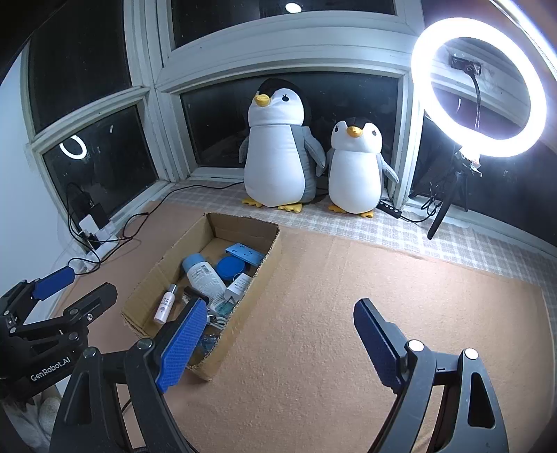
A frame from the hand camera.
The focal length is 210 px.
Answer this for the image: pixel x=344, y=149 closer to the camera than pixel x=326, y=165?
Answer: Yes
Estimate the distance between the camera and pixel x=189, y=236. Roughly is fine.
Answer: 38cm
Give the depth of pixel x=121, y=106 relative to the camera. Roughly is fine.
Answer: 42cm
what depth is pixel x=101, y=197 at
Roughly is fine.
Answer: 49cm
